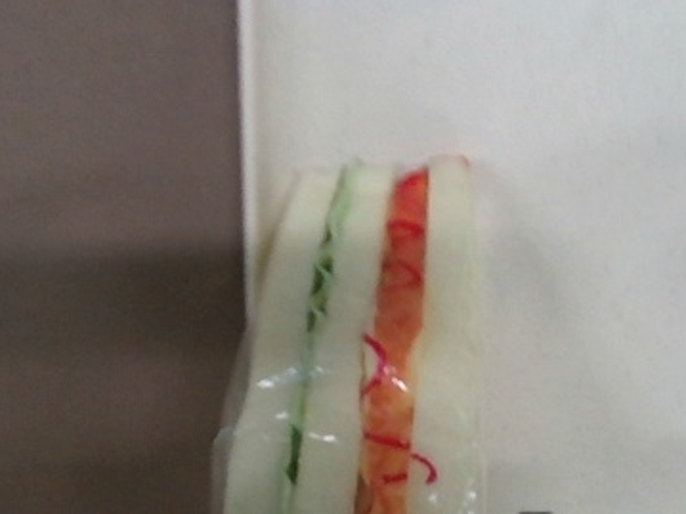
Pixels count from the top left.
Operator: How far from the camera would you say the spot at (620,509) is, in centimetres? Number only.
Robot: 21.6
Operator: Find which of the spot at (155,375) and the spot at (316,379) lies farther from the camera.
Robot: spot at (155,375)
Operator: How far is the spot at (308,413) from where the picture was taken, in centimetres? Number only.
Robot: 14.8
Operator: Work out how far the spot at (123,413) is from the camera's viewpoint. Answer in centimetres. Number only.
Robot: 23.0
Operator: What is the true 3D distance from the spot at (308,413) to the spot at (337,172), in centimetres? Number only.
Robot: 8.2
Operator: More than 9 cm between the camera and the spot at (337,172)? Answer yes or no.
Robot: Yes
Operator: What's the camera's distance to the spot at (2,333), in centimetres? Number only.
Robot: 23.0
